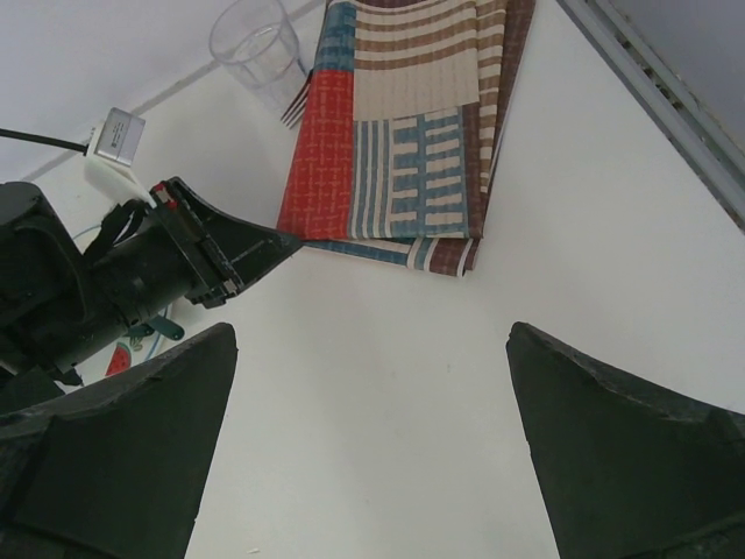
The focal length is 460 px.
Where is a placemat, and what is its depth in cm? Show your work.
Position in the image: (389, 185)
Edge pixels: (309, 97), (497, 140)
Span in the image = √((497 − 309)² + (140 − 97)²) = 193 px
True span ≈ 19.3 cm
Depth = focal length × true span / span in the image = 460 × 19.3 / 193 = 46.0 cm
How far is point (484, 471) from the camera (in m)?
0.34
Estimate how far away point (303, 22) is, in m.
0.54
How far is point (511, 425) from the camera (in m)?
0.34
